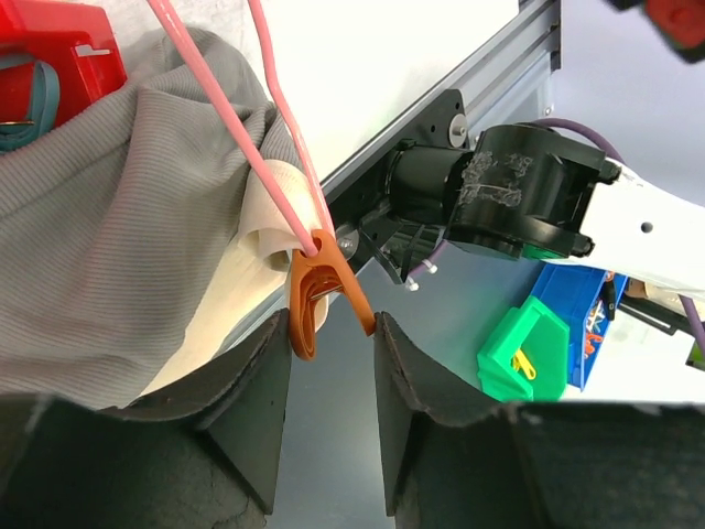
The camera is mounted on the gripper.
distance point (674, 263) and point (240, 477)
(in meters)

0.275

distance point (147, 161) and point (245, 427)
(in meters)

0.121

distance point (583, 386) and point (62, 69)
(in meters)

0.754

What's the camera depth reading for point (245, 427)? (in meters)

0.069

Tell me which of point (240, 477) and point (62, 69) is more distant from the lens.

point (62, 69)

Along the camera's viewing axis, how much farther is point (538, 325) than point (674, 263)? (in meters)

0.360

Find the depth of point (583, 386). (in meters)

0.681

